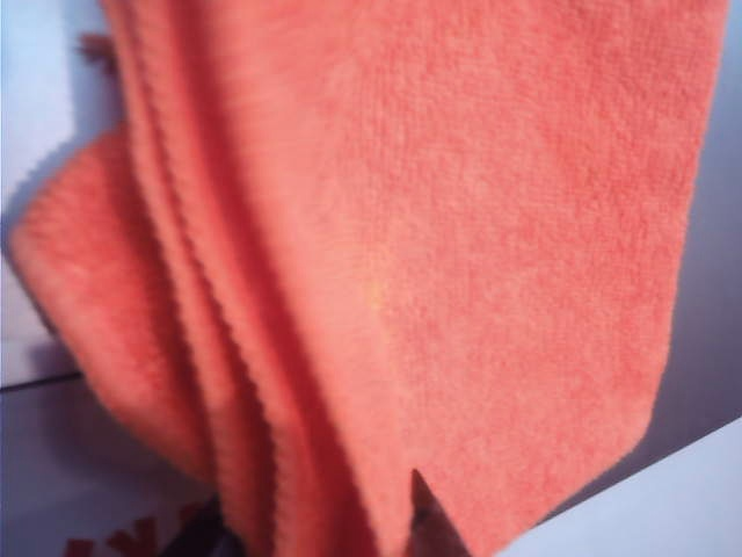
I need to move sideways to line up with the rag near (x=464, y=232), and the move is 1.2 in to the right.
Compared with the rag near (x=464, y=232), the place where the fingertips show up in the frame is lower.
